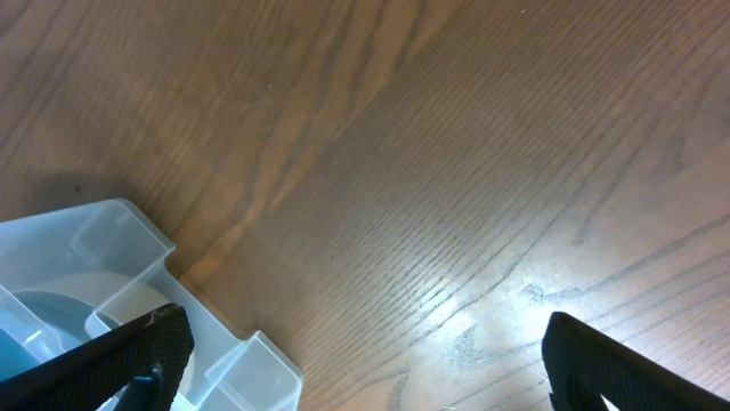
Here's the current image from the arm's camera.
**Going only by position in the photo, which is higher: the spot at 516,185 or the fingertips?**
The spot at 516,185.

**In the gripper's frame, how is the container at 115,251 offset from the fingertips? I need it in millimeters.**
215 mm left; 99 mm down; 199 mm forward.

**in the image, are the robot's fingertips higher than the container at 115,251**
No.

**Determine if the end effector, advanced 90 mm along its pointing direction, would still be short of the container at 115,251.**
Yes.

